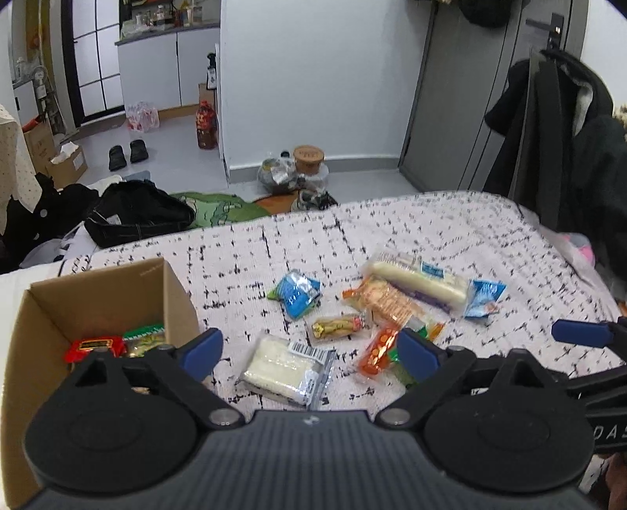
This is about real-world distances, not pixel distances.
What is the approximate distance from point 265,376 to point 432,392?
0.611ft

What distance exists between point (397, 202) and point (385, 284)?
0.612 feet

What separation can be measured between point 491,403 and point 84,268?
0.436m

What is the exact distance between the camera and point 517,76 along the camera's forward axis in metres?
0.485

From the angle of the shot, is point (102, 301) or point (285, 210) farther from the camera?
point (285, 210)

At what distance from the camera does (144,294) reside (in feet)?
0.728

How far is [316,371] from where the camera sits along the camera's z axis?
0.235 metres

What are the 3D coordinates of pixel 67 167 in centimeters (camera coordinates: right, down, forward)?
(-138.0, -53.5, 116.6)

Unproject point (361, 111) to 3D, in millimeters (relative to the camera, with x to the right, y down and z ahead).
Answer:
(250, -728, 1268)

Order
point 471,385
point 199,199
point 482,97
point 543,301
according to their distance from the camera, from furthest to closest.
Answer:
point 199,199
point 482,97
point 543,301
point 471,385

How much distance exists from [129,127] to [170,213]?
1612 millimetres

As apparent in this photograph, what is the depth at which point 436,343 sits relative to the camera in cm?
27.9

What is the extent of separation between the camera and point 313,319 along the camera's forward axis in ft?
0.986

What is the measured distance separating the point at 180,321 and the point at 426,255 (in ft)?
0.989

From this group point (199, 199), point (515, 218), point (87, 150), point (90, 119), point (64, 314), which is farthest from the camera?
point (90, 119)

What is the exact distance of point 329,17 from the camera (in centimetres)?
89.4

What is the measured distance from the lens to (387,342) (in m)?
0.255

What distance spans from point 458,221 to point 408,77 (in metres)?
1.173

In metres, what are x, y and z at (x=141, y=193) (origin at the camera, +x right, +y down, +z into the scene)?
(-0.596, -0.241, 0.892)

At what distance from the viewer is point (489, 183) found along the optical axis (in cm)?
65.3

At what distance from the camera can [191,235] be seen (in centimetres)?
36.8

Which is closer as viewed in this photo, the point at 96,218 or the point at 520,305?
the point at 520,305
